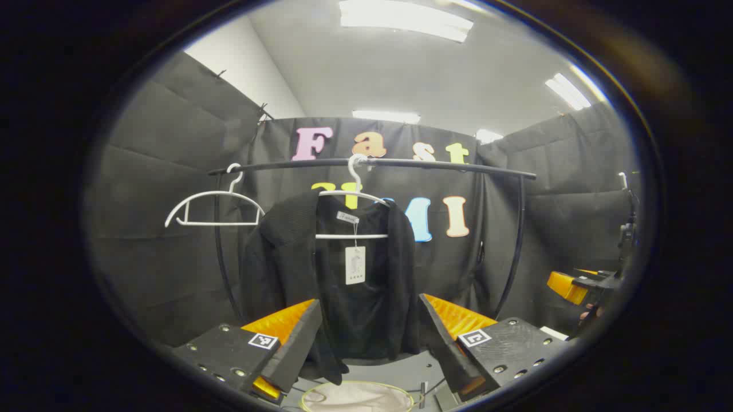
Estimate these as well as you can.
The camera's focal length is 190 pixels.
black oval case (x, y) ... not in view
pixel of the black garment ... (357,317)
